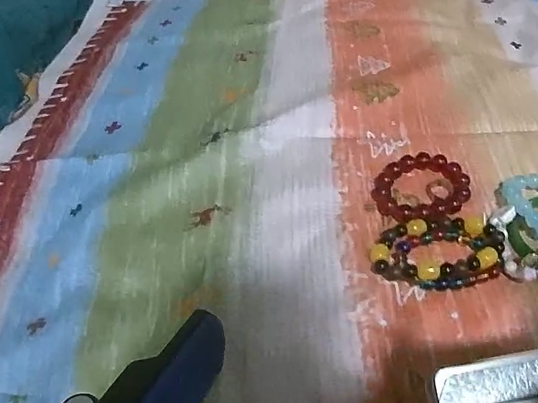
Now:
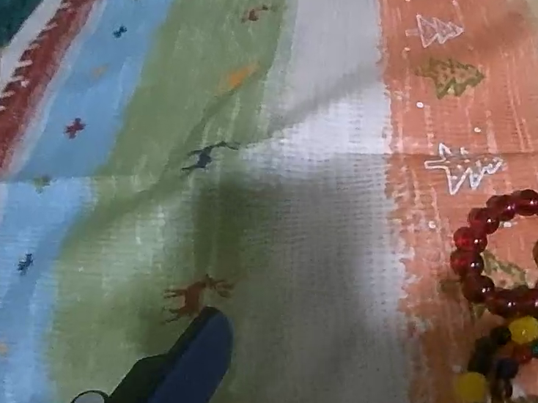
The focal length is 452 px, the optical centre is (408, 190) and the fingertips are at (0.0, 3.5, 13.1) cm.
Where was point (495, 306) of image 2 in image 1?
[398, 215]
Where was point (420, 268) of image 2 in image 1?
[351, 197]
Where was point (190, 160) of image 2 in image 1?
[206, 139]
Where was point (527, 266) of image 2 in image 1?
[421, 195]
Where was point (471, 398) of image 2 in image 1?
[377, 256]
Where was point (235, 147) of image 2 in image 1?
[235, 132]
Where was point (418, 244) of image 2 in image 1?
[350, 184]
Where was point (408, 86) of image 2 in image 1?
[347, 97]
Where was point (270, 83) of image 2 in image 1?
[257, 97]
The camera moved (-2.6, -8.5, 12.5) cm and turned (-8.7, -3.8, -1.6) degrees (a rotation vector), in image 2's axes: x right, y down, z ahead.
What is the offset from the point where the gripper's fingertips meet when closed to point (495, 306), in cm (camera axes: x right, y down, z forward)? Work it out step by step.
Same point in image 1: (398, 215)
Lens distortion: small
Corrected for the turn = (398, 215) rotated by (8.7, 3.8, 1.6) degrees = (428, 146)
Disparity in y = 146 - 306 = -160 px
Pixels from centre = 146 - 190 = -44 px
Depth = (focal length * move down - pixels from centre * move ahead) / disparity = (452 * (-8.5) - (-44) * 12.5) / (-160) = (-3842 - (-550)) / (-160) = -3292 / (-160) = 20.6 cm
Right of the camera ≈ 4.2 cm
Down from the camera ≈ 5.5 cm
From the fingertips = (right, down, depth) - fingertips = (4.2, 5.5, 20.6) - (0.0, 3.5, 13.1) = (4.2, 2.0, 7.5) cm
If I closed now, would that point be between the fingertips? no
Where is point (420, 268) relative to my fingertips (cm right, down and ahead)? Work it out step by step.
Same point in image 1: (351, 197)
Lens distortion: small
Corrected for the turn = (351, 197) rotated by (8.7, 3.8, 1.6) degrees = (382, 127)
Disparity in y = 127 - 268 = -141 px
Pixels from centre = 127 - 190 = -63 px
Depth = (focal length * move down - pixels from centre * move ahead) / disparity = (452 * (-8.5) - (-63) * 12.5) / (-141) = (-3842 - (-787.5)) / (-141) = -3054.5 / (-141) = 21.7 cm
Right of the camera = (x - centre x) * depth / focal length = (420 - 408) * 21.7 / 452 = 0.6 cm
Down from the camera = (y - centre y) * depth / focal length = (268 - 190) * 21.7 / 452 = 3.7 cm
From the fingertips = (right, down, depth) - fingertips = (0.6, 3.7, 21.7) - (0.0, 3.5, 13.1) = (0.6, 0.2, 8.6) cm
If I closed now, would that point be between the fingertips? no
